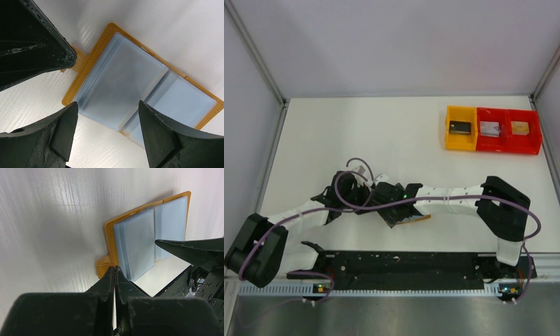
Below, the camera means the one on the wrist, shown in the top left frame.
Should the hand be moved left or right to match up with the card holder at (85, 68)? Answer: Left for the card holder at (85, 68).
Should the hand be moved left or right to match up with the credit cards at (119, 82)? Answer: Right for the credit cards at (119, 82).
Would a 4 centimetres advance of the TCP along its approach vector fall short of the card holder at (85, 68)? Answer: No
